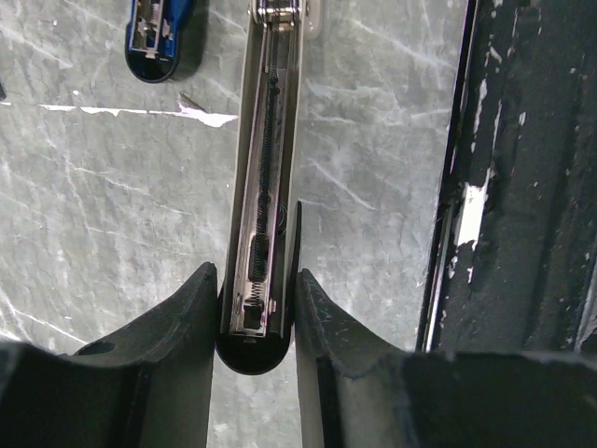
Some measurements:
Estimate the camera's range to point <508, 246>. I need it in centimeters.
Roughly 19.7cm from the viewpoint.
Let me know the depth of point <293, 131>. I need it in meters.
It's about 0.143m away.
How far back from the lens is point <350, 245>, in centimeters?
Approximately 20.8cm.
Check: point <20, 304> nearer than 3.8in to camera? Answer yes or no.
No.
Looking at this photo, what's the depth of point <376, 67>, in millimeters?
I'd say 190mm.
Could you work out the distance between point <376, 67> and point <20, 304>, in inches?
Roughly 9.8in.
